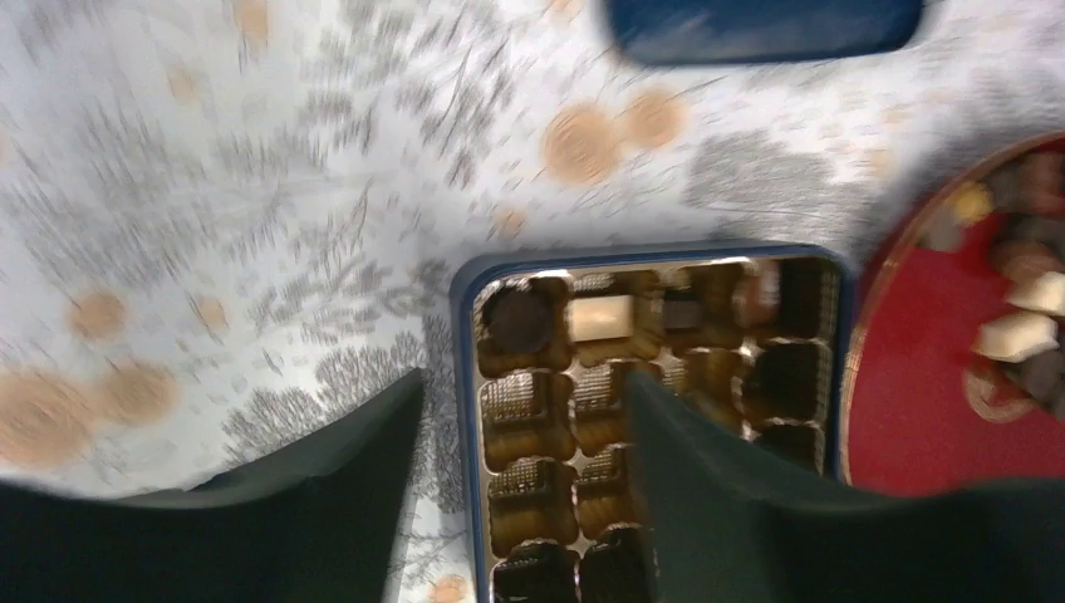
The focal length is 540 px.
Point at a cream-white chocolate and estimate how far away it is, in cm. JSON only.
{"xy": [1019, 336], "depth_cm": 33.2}
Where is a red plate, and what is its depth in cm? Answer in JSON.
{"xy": [945, 430], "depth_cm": 35.4}
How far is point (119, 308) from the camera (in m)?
0.236
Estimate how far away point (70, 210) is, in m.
0.225
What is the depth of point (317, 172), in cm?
24.3
